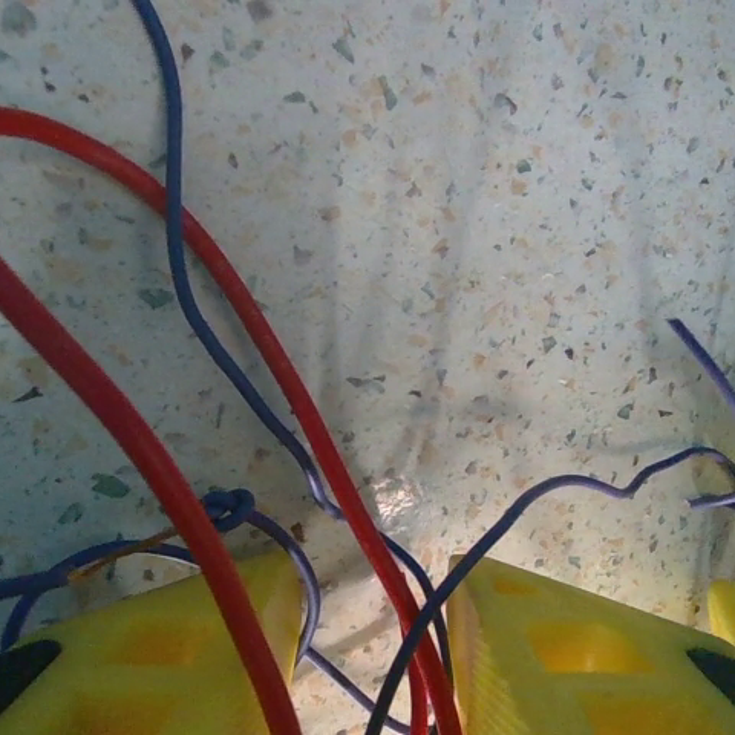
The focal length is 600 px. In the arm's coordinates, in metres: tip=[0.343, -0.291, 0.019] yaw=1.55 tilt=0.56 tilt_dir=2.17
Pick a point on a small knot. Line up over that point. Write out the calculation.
Small knot: at (227, 507)
Where the gripper would land: (367, 583)
Gap right in the image ≈ -0.020 m
Gap up in the image ≈ 0.014 m
Image right, in the arm's axes = (cos(yaw), sin(yaw)) = (cos(1.55), sin(1.55)) = (0.021, 1.000)
Image up, in the arm's axes = (-sin(yaw), cos(yaw)) = (-1.000, 0.021)
Move = gap right × image right + gap up × image up = -0.020 × (0.021, 1.000) + 0.014 × (-1.000, 0.021) = (-0.014, -0.020) m
Target = tip + move = (0.343, -0.291) + (-0.014, -0.020) = (0.329, -0.311) m
Length of the move = √((-0.014)² + (-0.020)²) = 0.024 m
Lined up already (within 0.02 m)? 0.024 ≥ 0.02, so no
